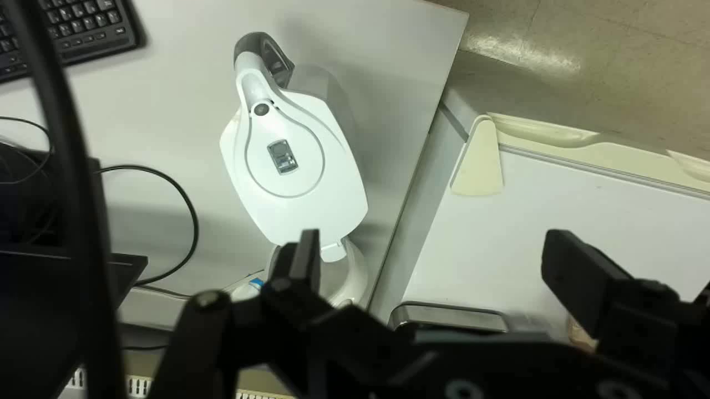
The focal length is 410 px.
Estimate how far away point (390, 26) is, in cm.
65.9
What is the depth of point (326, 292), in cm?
64.5
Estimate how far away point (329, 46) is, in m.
0.673
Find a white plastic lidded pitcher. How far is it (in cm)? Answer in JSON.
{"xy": [285, 160], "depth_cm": 45.9}
